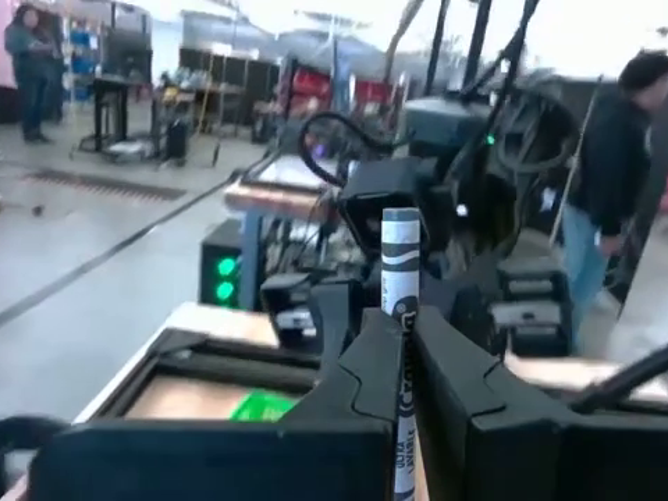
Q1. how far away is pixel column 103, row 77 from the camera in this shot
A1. approximately 5.02 metres

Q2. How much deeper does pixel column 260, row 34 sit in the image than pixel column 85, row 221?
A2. approximately 1.31 metres

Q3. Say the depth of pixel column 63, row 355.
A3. approximately 1.97 metres

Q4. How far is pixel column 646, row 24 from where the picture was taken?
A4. approximately 3.70 metres

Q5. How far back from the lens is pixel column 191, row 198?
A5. approximately 4.46 metres

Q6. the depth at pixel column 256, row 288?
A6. approximately 1.73 metres

